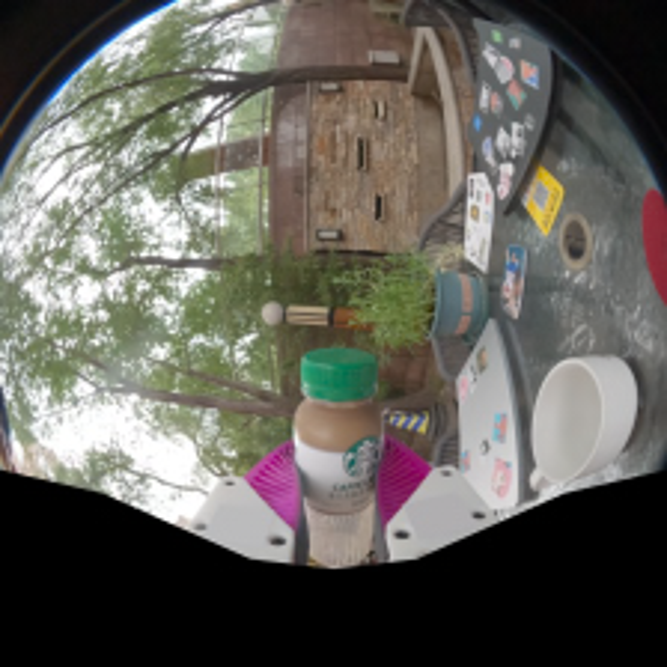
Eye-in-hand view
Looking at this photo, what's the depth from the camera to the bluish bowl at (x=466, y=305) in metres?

0.5

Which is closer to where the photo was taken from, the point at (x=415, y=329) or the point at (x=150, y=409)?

point at (x=415, y=329)

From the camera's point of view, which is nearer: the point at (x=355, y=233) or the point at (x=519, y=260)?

point at (x=519, y=260)

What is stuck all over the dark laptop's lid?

Many colorful stickers

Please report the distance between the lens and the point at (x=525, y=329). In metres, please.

0.3

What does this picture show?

It shows a sideways fisheye view of a gripper holding a Starbucks coffee bottle next to an outdoor table with laptops, a mug and a potted plant.

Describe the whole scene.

A gripper with magenta fingers holds a bottled coffee drink with a green cap in an outdoor setting, and the view is turned sideways. Beside it is a table with sticker-covered laptops, a white mug, a potted plant and some loose stickers or cards. Trees and a building with brick or stone walls are in the background.

